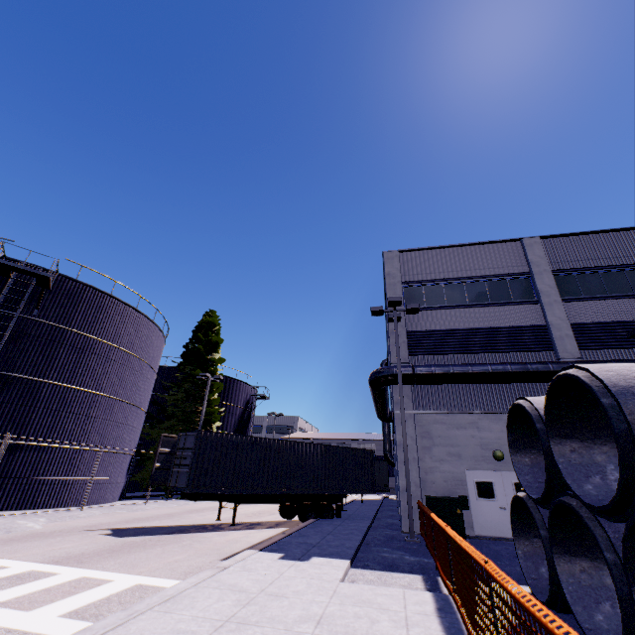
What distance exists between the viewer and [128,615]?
4488 mm

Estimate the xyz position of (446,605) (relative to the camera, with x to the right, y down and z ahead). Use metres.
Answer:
(2.22, 4.94, 5.44)

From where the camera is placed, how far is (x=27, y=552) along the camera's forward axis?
341 inches

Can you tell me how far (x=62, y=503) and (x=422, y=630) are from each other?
66.5ft

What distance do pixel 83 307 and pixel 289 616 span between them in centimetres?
2087

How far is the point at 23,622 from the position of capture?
4.81 meters

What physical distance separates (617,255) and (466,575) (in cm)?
2038

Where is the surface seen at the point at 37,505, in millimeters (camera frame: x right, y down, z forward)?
(-14015, 9401, 15875)

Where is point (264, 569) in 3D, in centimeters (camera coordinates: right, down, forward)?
(-118, 561, 708)

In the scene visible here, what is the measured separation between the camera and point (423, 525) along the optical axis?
1210 cm

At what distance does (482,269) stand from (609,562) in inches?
662

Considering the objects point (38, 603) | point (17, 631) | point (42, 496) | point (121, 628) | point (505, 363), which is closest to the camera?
point (121, 628)

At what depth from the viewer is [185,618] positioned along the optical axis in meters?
4.54

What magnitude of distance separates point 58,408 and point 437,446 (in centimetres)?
2001

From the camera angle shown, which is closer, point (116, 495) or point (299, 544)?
point (299, 544)

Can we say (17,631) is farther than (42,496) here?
No

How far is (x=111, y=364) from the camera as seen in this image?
2042cm

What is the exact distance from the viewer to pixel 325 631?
4.34m

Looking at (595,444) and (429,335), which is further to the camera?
(429,335)

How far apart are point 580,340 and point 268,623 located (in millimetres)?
18118

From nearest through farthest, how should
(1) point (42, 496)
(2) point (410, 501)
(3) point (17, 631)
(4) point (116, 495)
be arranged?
(3) point (17, 631)
(2) point (410, 501)
(1) point (42, 496)
(4) point (116, 495)

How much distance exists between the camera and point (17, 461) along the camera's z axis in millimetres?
15539

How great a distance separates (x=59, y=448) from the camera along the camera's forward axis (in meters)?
17.1
